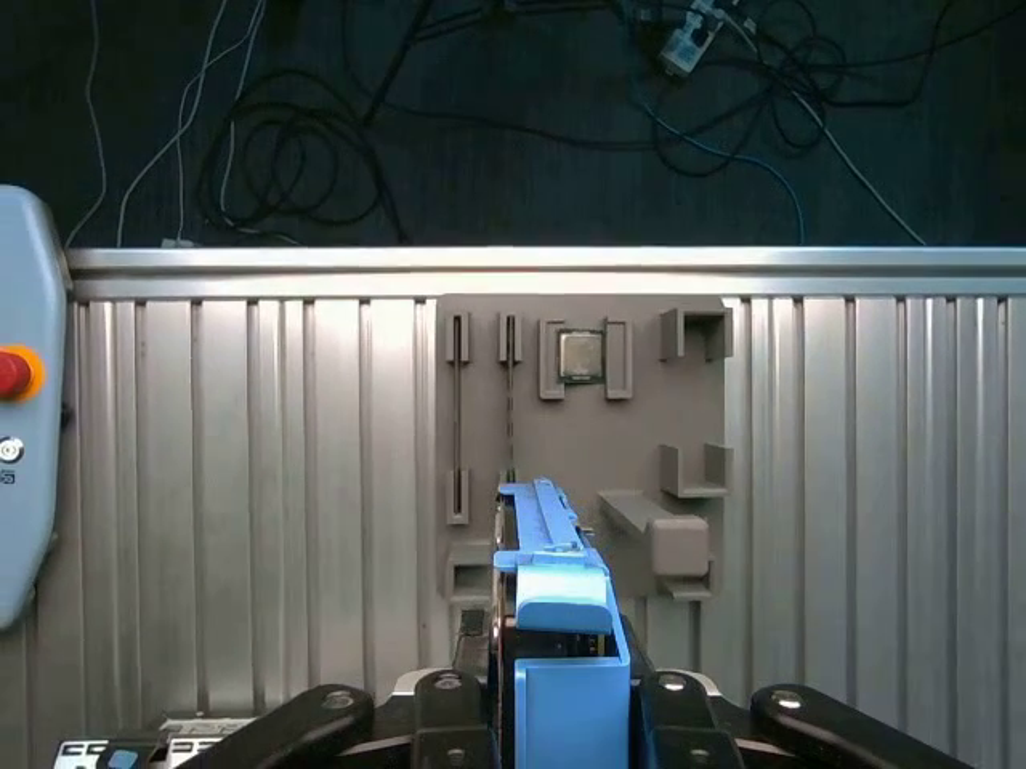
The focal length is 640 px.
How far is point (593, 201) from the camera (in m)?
1.306
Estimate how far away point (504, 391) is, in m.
0.451
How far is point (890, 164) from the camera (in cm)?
132.3
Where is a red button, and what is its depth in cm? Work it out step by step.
Position in the image: (16, 372)
Edge pixels: (16, 354), (16, 398)
Apparent size = 398 - 354 = 44 px
True size ≈ 2.8 cm
Distance = focal length * true size / apparent size = 640 * 2.8 / 44 = 40.7 cm
